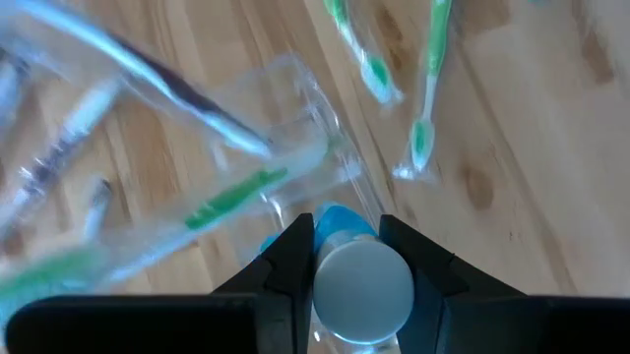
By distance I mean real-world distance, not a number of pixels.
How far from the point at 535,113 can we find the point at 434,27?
0.089 metres

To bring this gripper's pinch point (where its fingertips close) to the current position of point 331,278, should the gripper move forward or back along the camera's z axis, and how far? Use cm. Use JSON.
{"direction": "back", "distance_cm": 4.3}

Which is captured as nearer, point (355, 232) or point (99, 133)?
point (355, 232)

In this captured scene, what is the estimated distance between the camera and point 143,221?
23.2 cm

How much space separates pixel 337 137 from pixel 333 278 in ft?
0.540

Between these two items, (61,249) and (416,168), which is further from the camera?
(61,249)

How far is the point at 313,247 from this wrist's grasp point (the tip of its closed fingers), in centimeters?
2.8

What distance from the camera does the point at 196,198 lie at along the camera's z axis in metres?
0.230

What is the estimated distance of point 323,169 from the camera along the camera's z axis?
22.2 centimetres

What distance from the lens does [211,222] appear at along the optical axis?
0.228m

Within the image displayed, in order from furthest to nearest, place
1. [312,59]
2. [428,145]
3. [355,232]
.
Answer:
[312,59], [428,145], [355,232]

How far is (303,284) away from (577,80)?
0.242m

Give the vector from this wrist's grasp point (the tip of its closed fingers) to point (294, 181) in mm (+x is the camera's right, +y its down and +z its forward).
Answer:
(-26, -18, 114)

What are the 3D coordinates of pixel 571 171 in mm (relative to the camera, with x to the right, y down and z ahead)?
(166, -5, 206)

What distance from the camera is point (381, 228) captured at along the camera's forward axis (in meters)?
0.097

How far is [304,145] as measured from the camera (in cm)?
22.4

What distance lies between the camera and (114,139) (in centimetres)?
23.7

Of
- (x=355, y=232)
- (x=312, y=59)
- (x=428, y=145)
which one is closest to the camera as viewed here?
(x=355, y=232)

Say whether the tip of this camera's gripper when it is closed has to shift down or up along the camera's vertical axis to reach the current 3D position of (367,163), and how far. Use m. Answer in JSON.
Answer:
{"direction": "up", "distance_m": 0.030}

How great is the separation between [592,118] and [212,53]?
0.870 ft

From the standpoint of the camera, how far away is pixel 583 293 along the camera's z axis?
20.0cm

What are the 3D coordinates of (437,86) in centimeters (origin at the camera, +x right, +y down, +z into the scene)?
(8.3, -6.4, 21.8)

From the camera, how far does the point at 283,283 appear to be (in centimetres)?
6.3

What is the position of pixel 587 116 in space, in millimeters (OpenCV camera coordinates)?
(178, -42, 207)

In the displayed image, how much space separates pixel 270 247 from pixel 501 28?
9.01 inches

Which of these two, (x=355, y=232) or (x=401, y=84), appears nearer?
(x=355, y=232)

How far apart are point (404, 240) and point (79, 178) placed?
0.834ft
